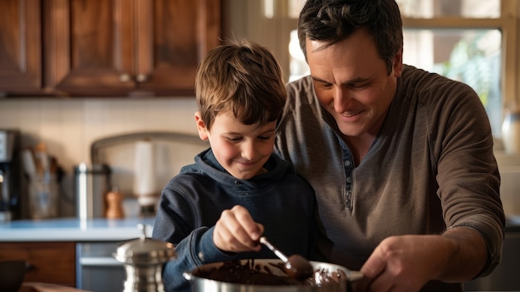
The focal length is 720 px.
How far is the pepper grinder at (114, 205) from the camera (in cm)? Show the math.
Endpoints: (114, 188), (116, 219)
True span ≈ 14.5 cm
Apparent span = √((116 − 114)² + (219 − 188)²) = 31 px
Depth = focal length × true span ÷ apparent span = 720 × 14.5 ÷ 31 = 336.8 cm
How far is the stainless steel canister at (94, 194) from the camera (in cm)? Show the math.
Endpoints: (92, 164), (92, 218)
True span ≈ 25.1 cm
Apparent span = 218 − 164 = 54 px
Depth = focal length × true span ÷ apparent span = 720 × 25.1 ÷ 54 = 334.7 cm
